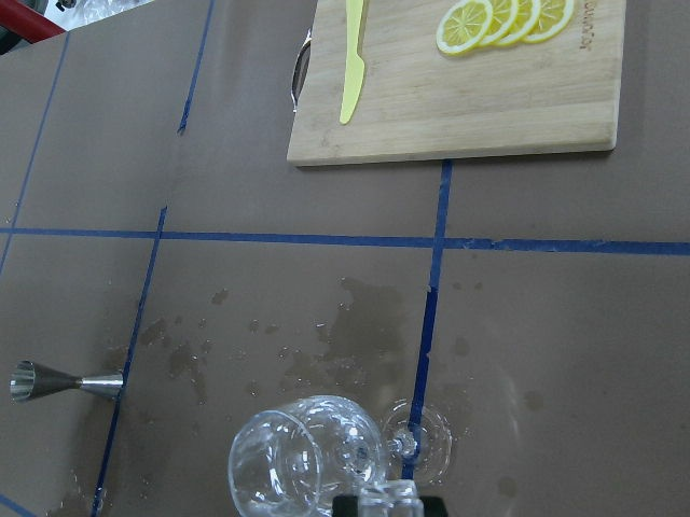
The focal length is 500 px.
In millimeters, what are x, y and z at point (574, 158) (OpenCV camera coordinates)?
(193, -83, 422)

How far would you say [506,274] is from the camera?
0.427 metres

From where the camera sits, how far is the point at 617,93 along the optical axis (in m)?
0.402

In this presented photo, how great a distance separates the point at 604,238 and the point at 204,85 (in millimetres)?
556

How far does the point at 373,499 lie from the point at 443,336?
30.7cm

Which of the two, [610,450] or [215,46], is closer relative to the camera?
[610,450]

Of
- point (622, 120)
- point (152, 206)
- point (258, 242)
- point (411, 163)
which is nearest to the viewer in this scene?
point (622, 120)

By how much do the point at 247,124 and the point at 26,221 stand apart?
50.0 cm

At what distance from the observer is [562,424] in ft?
1.246

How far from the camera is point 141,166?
73.1 centimetres

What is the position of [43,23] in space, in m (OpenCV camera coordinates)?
(-0.667, -0.516, 1.092)

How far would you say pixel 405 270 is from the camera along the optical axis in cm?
47.6

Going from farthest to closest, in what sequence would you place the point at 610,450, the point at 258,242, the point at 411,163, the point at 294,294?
1. the point at 258,242
2. the point at 294,294
3. the point at 411,163
4. the point at 610,450

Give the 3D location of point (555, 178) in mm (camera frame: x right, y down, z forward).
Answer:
(179, -67, 425)

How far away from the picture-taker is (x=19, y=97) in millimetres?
1000

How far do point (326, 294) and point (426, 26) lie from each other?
0.965 feet

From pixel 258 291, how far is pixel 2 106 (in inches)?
33.52

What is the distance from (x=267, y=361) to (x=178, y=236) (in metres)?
0.229

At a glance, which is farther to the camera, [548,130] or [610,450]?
[548,130]

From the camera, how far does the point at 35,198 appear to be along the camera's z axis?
2.857ft

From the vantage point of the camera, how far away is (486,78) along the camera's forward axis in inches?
18.18

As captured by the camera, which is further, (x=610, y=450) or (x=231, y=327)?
(x=231, y=327)

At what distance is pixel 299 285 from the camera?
0.536 meters
